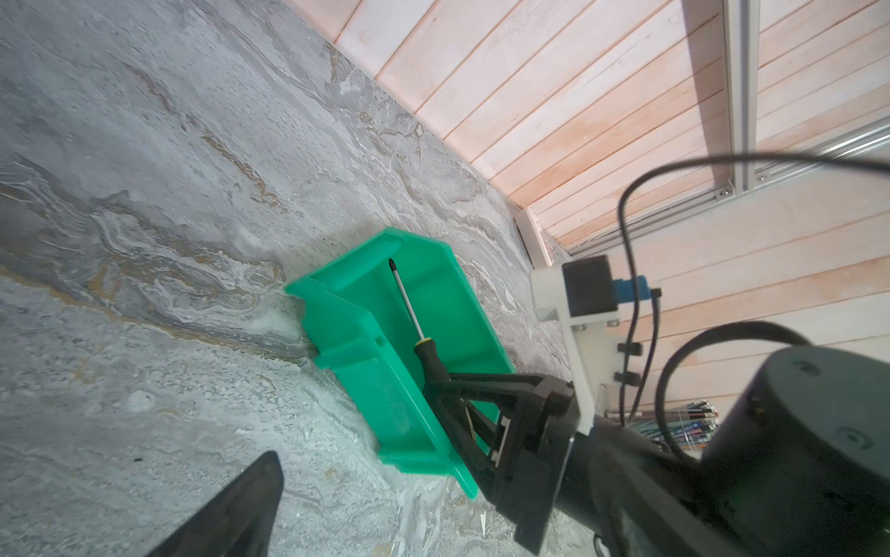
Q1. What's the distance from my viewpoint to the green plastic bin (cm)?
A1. Maybe 18.2 cm.

